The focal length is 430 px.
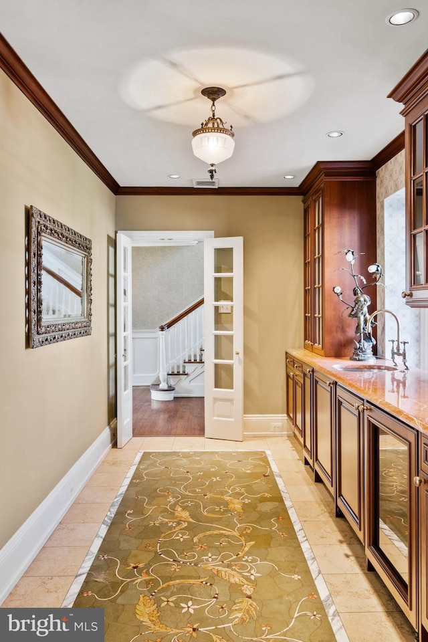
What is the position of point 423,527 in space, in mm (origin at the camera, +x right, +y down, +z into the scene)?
(783, 771, 1601)

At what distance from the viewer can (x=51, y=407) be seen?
2795mm

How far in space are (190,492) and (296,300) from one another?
244 cm

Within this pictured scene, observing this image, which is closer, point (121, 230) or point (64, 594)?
point (64, 594)

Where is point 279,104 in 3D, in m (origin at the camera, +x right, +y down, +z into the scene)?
(0.42, -1.39, 2.75)

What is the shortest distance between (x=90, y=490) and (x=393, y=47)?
350 centimetres

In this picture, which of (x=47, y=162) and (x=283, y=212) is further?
(x=283, y=212)

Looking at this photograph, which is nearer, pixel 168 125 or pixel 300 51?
pixel 300 51

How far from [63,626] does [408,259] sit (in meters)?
2.60

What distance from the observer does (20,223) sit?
2344mm

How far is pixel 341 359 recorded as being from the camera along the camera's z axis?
3.79 m

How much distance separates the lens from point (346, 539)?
8.55 feet

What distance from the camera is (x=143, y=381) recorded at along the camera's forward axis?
7.99m

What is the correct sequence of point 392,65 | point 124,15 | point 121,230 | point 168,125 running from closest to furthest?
point 124,15, point 392,65, point 168,125, point 121,230

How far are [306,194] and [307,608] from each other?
12.6 feet

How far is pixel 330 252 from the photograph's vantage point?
399 cm

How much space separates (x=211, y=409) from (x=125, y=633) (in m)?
2.95

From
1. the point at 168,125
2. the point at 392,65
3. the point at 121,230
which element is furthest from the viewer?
the point at 121,230

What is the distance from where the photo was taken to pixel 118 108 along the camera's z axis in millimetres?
2807

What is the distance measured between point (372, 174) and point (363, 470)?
281 centimetres

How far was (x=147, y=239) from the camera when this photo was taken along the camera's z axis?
15.9ft

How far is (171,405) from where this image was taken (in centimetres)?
641

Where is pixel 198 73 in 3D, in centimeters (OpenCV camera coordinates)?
(-8, -137, 237)
